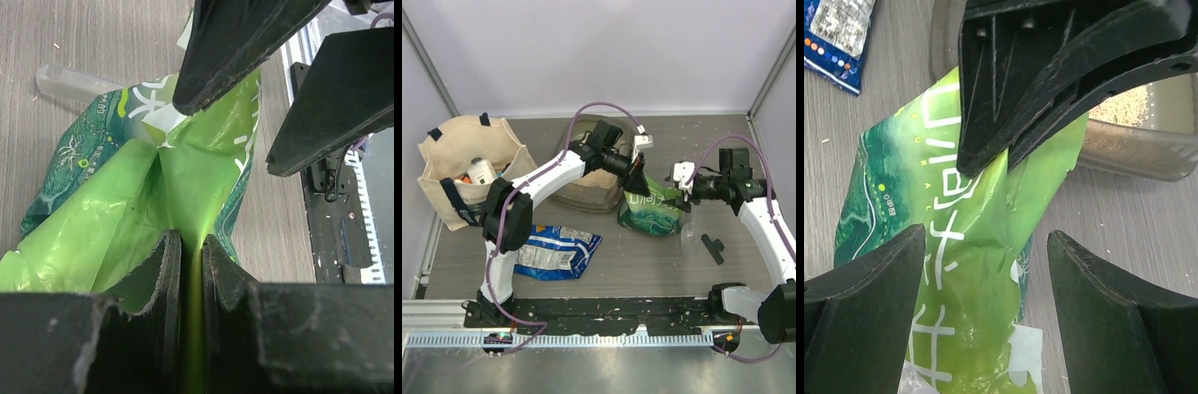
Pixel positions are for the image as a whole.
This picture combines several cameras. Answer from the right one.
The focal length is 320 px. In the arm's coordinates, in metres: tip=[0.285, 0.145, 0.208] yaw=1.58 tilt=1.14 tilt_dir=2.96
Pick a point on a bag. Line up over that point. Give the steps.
Bag: at (965, 213)
Spot straight below the gripper: (976, 237)
Error right in the picture ~ -0.005 m
Error up in the picture ~ 0.012 m
Picture right, in the arm's axes = (cos(yaw), sin(yaw)) = (cos(1.58), sin(1.58)) = (-0.009, 1.000)
Picture up, in the arm's axes = (-sin(yaw), cos(yaw)) = (-1.000, -0.009)
Move = error right * picture right + error up * picture up = -0.005 * (-0.009, 1.000) + 0.012 * (-1.000, -0.009) = (-0.012, -0.005) m
Target = tip + move = (0.285, 0.145) + (-0.012, -0.005) = (0.273, 0.140) m
Length of the move = sqrt((-0.012)**2 + (-0.005)**2) = 0.013 m
Already lined up (within 0.02 m)? 0.013 < 0.02, so yes
